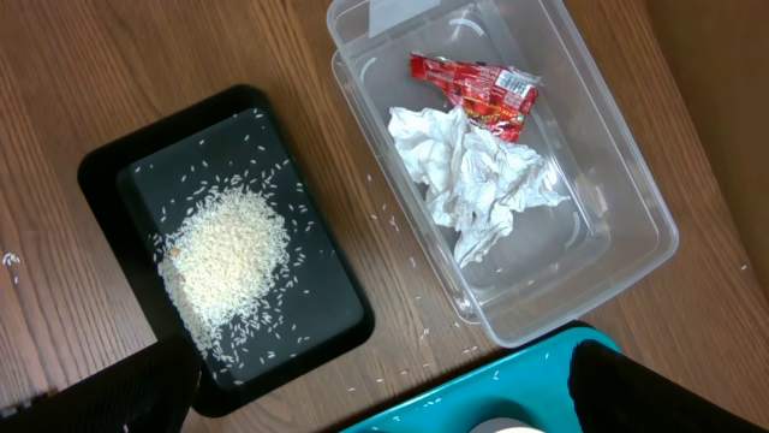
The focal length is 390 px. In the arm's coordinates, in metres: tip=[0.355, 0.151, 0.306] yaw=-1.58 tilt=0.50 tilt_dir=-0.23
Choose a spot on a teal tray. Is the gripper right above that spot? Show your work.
Teal tray: at (517, 389)
Spot straight below the gripper: (349, 261)
Error right in the picture: about 0.179 m
Error up in the picture: about -0.137 m
Picture right, in the arm's axes = (cos(yaw), sin(yaw)) = (cos(-1.58), sin(-1.58)) = (-0.009, -1.000)
Picture up, in the arm's axes = (-sin(yaw), cos(yaw)) = (1.000, -0.009)
Move = error right * picture right + error up * picture up = 0.179 * (-0.009, -1.000) + (-0.137) * (1.000, -0.009) = (-0.139, -0.178) m
New position = tip + move = (0.355, 0.151) + (-0.139, -0.178) = (0.216, -0.027) m
Distance to move = sqrt((-0.139)^2 + (-0.178)^2) = 0.226 m
Lined up (within 0.02 m)? 0.226 >= 0.02, so no
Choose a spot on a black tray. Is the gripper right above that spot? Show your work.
Black tray: at (148, 160)
Spot straight below the gripper: (349, 261)
Error right in the picture: about -0.203 m
Error up in the picture: about 0.100 m
Picture right, in the arm's axes = (cos(yaw), sin(yaw)) = (cos(-1.58), sin(-1.58)) = (-0.009, -1.000)
Picture up, in the arm's axes = (-sin(yaw), cos(yaw)) = (1.000, -0.009)
Move = error right * picture right + error up * picture up = -0.203 * (-0.009, -1.000) + 0.100 * (1.000, -0.009) = (0.102, 0.202) m
New position = tip + move = (0.355, 0.151) + (0.102, 0.202) = (0.457, 0.353) m
Distance to move = sqrt(0.102^2 + 0.202^2) = 0.226 m
Lined up (within 0.02 m)? 0.226 >= 0.02, so no
